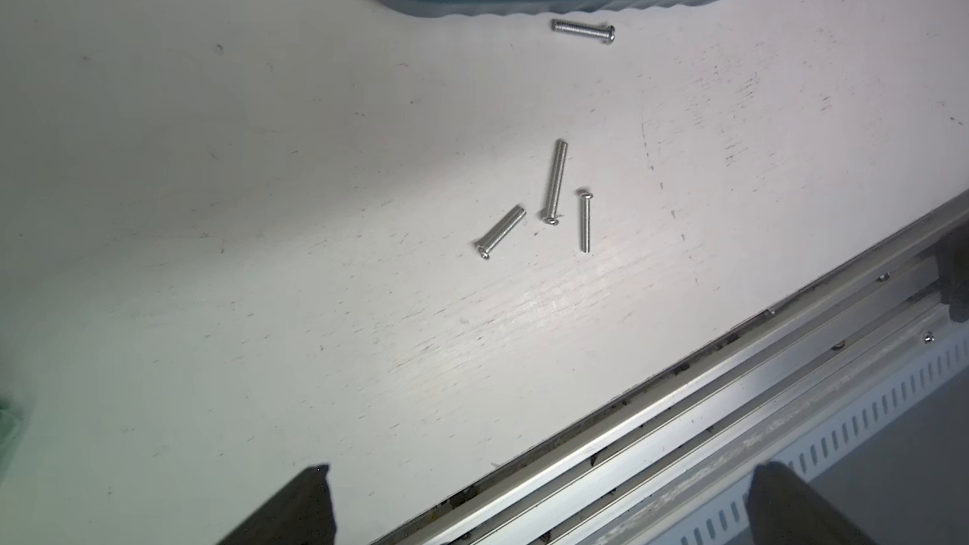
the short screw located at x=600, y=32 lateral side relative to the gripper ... right
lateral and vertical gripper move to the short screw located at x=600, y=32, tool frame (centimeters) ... 3 right, then 8 up
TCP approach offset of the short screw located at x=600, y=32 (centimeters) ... 19
